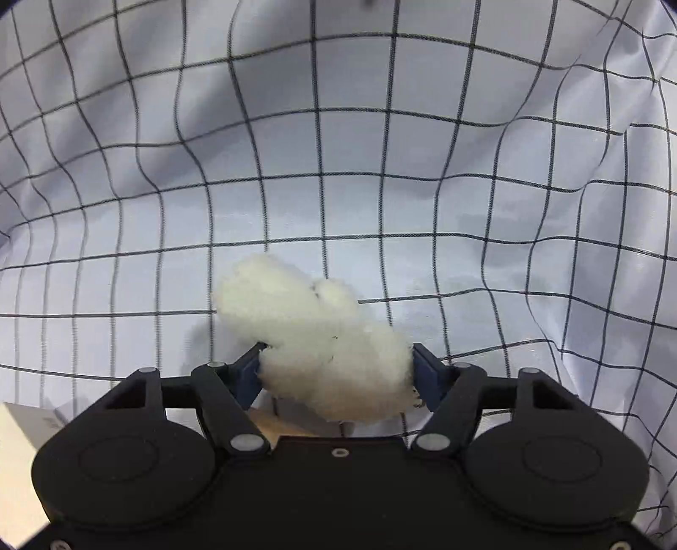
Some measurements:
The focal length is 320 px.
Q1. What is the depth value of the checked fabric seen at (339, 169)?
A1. 17.0 cm.

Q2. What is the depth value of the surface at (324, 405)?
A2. 12.3 cm.

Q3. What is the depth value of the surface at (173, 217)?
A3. 16.0 cm.

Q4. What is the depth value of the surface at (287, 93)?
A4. 13.4 cm.

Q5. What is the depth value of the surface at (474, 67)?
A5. 11.7 cm.

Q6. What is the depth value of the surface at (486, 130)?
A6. 14.2 cm.

